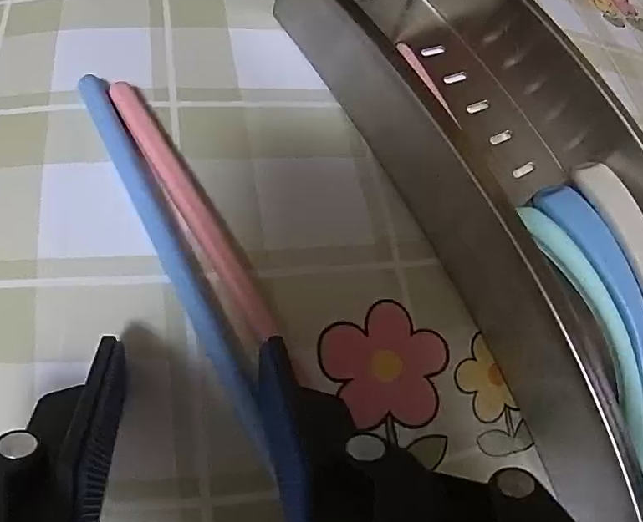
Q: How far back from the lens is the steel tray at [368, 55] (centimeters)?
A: 15.1cm
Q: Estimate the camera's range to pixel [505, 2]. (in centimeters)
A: 19.0cm
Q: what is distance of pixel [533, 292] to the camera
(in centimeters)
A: 13.0cm
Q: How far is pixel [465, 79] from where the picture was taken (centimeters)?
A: 21.0cm
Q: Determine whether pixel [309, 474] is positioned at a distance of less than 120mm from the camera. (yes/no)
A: yes
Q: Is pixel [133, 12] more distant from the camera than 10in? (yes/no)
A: no
